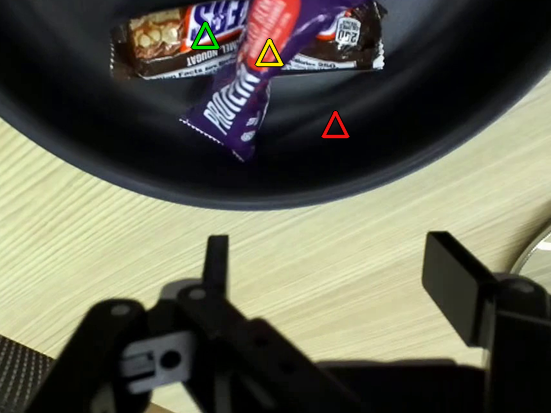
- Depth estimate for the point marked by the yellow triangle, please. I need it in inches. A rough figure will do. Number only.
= 8
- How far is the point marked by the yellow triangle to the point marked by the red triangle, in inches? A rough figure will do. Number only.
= 3
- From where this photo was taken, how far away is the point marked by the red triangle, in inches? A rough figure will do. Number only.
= 11
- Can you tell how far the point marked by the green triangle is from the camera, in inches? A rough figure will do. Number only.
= 9
